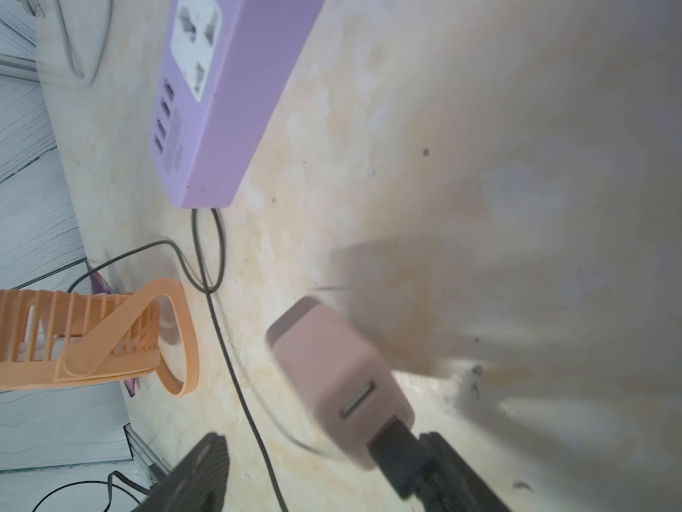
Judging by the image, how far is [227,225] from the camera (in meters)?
0.176

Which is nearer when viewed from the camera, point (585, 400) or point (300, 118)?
point (585, 400)

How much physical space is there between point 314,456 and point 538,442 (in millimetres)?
120

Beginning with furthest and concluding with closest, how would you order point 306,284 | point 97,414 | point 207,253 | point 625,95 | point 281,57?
1. point 97,414
2. point 207,253
3. point 306,284
4. point 281,57
5. point 625,95

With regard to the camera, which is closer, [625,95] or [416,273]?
[625,95]

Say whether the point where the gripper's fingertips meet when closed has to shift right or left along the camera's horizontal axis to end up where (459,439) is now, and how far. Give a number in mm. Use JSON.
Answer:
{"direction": "right", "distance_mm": 47}

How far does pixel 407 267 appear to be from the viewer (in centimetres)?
10.3

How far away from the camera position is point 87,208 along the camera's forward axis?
1.444ft

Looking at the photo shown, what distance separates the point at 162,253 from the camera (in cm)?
25.9

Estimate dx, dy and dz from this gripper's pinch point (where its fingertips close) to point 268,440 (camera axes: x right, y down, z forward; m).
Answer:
(-0.045, 0.068, 0.102)

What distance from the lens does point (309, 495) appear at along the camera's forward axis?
0.175 m

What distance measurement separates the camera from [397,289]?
0.353 feet

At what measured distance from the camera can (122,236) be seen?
0.332m

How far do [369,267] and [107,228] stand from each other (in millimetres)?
430

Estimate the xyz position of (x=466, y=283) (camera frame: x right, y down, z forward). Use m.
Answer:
(0.039, 0.008, 0.091)

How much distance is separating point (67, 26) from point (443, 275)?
1.650 feet

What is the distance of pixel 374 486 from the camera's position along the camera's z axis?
0.442ft

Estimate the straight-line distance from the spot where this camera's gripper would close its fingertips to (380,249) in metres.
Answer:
0.061

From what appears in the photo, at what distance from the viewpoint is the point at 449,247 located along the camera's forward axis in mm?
92

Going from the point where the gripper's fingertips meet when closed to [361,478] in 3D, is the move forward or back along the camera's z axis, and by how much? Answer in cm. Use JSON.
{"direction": "forward", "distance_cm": 4.6}

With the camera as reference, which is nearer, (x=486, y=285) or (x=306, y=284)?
(x=486, y=285)

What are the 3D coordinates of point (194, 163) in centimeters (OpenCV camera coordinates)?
(-6.8, -3.9, 12.8)

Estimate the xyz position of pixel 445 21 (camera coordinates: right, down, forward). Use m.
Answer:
(0.028, -0.060, 0.082)

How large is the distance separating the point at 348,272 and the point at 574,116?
8.0 cm

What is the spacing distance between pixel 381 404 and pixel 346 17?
0.387 ft

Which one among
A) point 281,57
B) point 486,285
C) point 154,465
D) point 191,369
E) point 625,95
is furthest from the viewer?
point 154,465

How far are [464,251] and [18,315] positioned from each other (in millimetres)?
279
